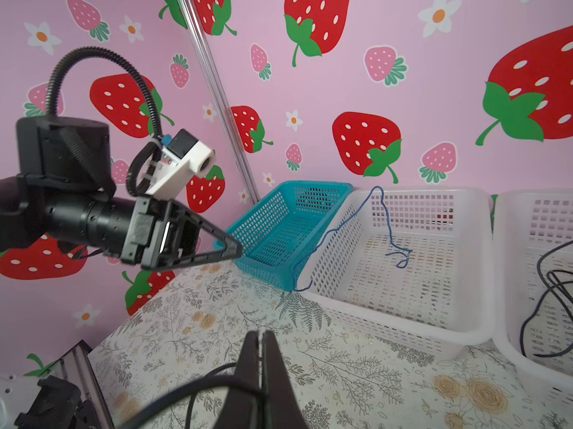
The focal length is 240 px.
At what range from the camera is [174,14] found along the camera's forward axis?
0.707 m

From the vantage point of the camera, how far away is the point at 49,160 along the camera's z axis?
7.99 inches

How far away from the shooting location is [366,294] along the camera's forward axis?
0.508m

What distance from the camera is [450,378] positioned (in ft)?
1.220

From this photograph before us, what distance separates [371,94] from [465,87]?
6.89 inches

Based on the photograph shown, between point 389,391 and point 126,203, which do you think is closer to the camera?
point 126,203

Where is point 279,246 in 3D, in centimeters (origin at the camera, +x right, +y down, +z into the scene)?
(-2.6, 8.8, 72.2)

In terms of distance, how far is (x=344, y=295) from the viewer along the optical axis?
0.520 meters

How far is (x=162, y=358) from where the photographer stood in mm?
511

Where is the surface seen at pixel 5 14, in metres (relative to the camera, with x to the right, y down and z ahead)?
(-0.595, -0.399, 0.439)

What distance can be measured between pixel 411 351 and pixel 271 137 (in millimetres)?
675

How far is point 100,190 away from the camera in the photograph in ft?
0.788

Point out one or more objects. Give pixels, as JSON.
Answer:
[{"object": "black cable", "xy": [184, 393]}]

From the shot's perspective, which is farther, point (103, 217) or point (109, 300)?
point (109, 300)

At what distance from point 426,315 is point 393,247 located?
0.177 meters

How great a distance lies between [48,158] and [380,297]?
537 mm

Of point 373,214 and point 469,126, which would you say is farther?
point 373,214

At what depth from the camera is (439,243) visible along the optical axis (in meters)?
0.569
